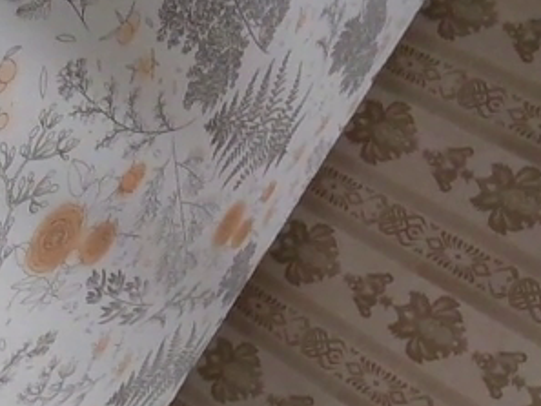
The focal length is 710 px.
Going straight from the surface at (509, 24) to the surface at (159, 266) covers 448 millimeters.
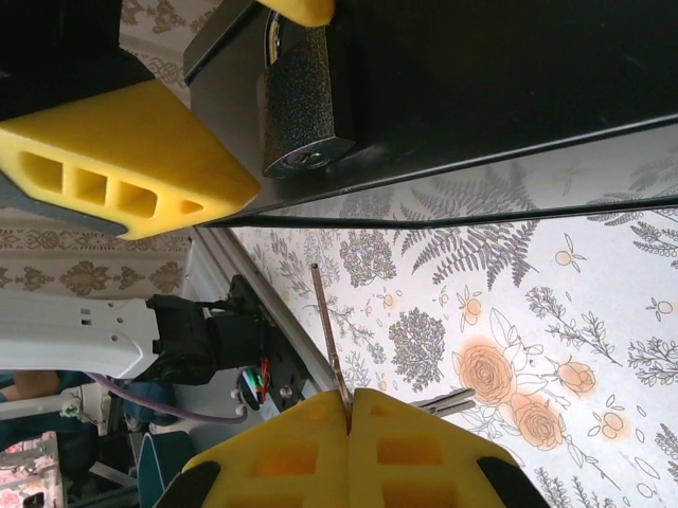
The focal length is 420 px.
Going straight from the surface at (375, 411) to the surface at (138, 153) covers 89 millimeters.
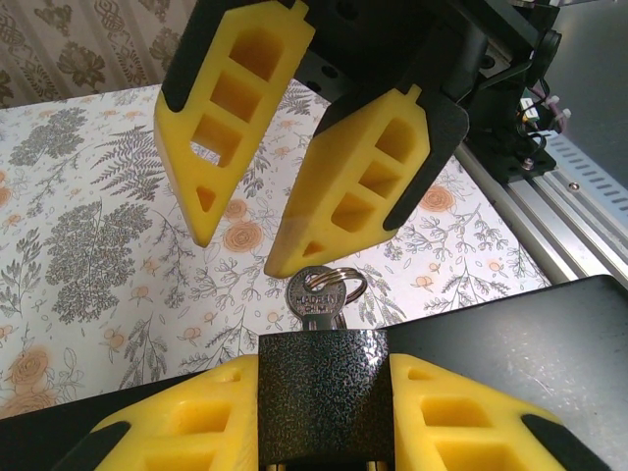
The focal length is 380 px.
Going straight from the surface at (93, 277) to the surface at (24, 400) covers 112 millimeters.
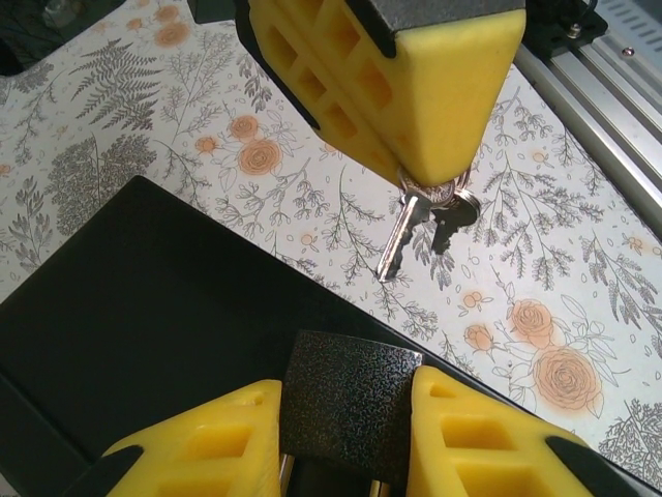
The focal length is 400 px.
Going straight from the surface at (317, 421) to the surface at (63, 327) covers 86 millimeters.
